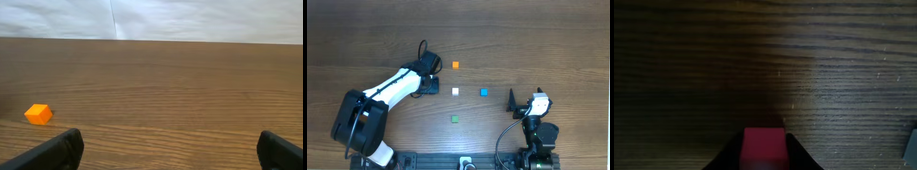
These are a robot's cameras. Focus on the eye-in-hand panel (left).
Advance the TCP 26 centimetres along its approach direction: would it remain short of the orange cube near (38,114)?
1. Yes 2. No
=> 2. No
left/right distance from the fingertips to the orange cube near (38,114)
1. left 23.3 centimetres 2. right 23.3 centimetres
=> 1. left 23.3 centimetres
